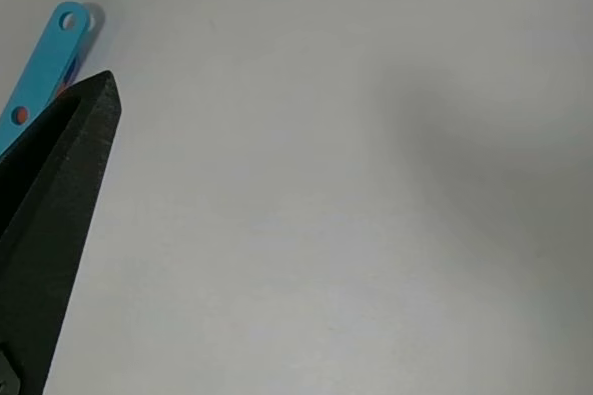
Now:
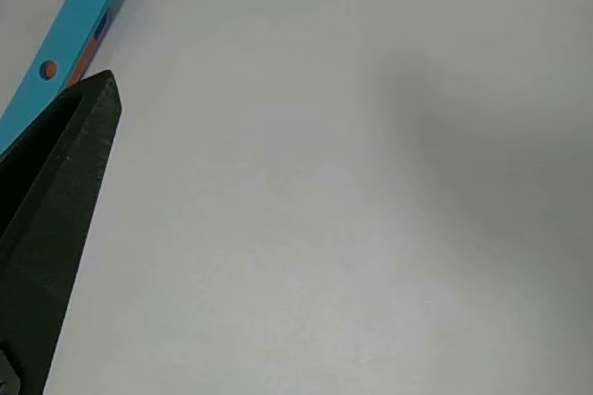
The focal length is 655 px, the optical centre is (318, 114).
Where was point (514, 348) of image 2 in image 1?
[467, 368]
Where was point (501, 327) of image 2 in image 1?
[454, 349]
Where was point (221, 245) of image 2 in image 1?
[189, 279]
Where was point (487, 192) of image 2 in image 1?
[437, 220]
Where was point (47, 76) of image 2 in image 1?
[19, 121]
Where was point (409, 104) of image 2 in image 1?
[362, 138]
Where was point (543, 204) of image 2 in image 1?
[490, 229]
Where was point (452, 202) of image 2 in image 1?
[405, 230]
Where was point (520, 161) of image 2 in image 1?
[467, 189]
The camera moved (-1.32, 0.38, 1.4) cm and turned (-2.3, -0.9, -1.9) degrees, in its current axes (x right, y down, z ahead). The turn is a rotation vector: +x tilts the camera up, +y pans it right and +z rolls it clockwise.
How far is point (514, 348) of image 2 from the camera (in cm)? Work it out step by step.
Match in image 1: (467, 368)
Lens distortion: small
Corrected for the turn = (467, 368) rotated by (2.3, 0.9, 1.9) degrees = (468, 344)
Disparity in x = 468 − 514 = -46 px
Pixels from centre = 468 − 318 = 150 px
Depth = (focal length × move right − pixels from centre × move ahead) / disparity = (655 × (-1.32) − 150 × 1.4) / (-46) = (-864.6 − 210) / (-46) = -1074.6 / (-46) = 23.4 cm
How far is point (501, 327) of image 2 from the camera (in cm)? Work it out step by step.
Match in image 1: (454, 349)
Lens distortion: small
Corrected for the turn = (454, 349) rotated by (2.3, 0.9, 1.9) degrees = (455, 325)
Disparity in x = 455 − 501 = -46 px
Pixels from centre = 455 − 318 = 137 px
Depth = (focal length × move right − pixels from centre × move ahead) / disparity = (655 × (-1.32) − 137 × 1.4) / (-46) = (-864.6 − 191.8) / (-46) = -1056.4 / (-46) = 23.0 cm
